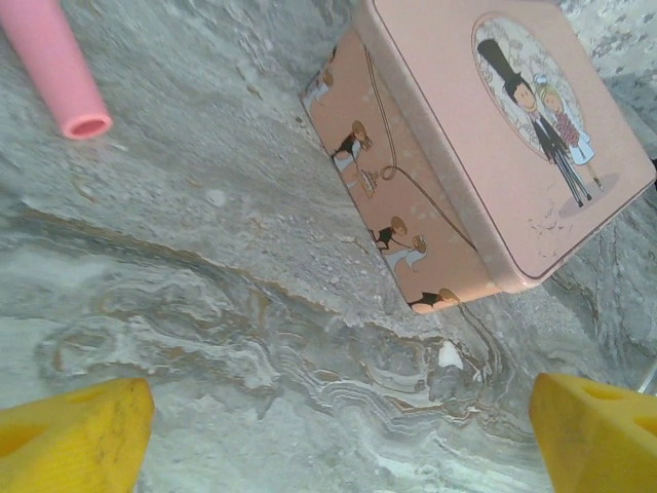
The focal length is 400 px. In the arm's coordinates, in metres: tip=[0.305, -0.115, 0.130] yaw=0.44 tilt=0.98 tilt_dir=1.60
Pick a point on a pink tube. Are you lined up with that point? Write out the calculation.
Pink tube: pixel (35, 25)
Where the gripper would land, going straight down: (209, 411)
Offset right in the image: about -0.105 m
Offset up in the image: about 0.157 m
Image right, in the arm's axes = (cos(yaw), sin(yaw)) = (cos(0.44), sin(0.44)) = (0.905, 0.426)
Image up, in the arm's axes = (-sin(yaw), cos(yaw)) = (-0.426, 0.905)
Move = offset right * image right + offset up * image up = -0.105 * (0.905, 0.426) + 0.157 * (-0.426, 0.905) = (-0.162, 0.097) m
New position = tip + move = (0.305, -0.115) + (-0.162, 0.097) = (0.143, -0.018) m
Distance to move = sqrt((-0.162)^2 + 0.097^2) = 0.189 m
Lined up (within 0.02 m)? 0.189 >= 0.02, so no
